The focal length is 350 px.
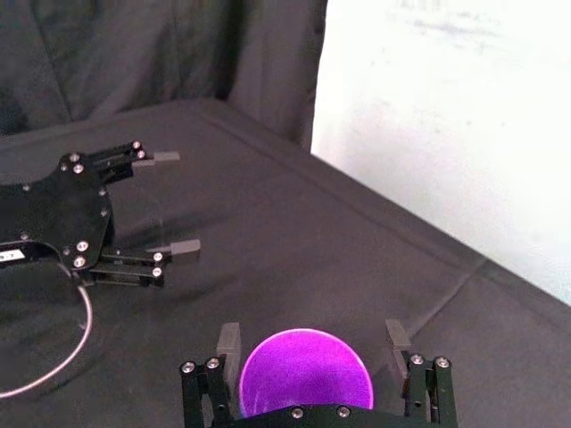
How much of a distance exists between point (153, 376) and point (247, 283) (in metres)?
0.112

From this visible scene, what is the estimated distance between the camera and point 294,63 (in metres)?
0.695

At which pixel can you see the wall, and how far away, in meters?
[464, 115], 0.606 meters

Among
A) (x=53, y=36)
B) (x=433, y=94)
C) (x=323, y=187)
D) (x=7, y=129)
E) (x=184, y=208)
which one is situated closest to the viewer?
(x=184, y=208)

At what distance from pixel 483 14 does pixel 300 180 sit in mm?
384

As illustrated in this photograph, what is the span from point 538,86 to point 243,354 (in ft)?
1.806

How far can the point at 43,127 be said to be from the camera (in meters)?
0.576

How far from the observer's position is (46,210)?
0.688 feet

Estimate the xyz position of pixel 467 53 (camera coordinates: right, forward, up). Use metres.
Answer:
(0.291, 0.566, 0.270)

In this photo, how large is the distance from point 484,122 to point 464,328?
0.415 metres

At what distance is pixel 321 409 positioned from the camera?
0.386 ft

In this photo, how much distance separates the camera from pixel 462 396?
262 mm

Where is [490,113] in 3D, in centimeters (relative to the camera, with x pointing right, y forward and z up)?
(33.0, 57.1, 17.4)

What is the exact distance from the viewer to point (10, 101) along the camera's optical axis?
53.4 cm

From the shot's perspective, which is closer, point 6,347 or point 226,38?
point 6,347

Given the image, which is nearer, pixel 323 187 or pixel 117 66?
pixel 323 187

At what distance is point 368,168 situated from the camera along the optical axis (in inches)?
32.68

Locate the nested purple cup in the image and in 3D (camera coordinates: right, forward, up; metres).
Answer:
[307,374], at (0.011, 0.205, -0.091)

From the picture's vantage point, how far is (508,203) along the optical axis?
60.0 centimetres
